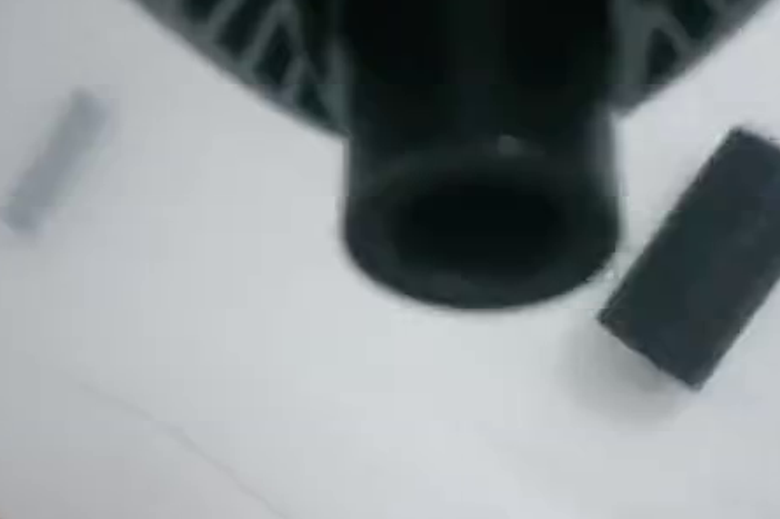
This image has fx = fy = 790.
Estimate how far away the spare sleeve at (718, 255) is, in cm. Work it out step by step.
Actual size ≈ 3.5 cm
Edges: (666, 218), (768, 292)
Size in pixels = √((768 - 666)² + (292 - 218)²) = 126 px
Depth = focal length × actual size / size in pixels = 790 × 3.5 / 126 = 21.9 cm
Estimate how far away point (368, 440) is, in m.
0.260
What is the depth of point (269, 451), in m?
0.258
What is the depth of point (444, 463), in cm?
26.2
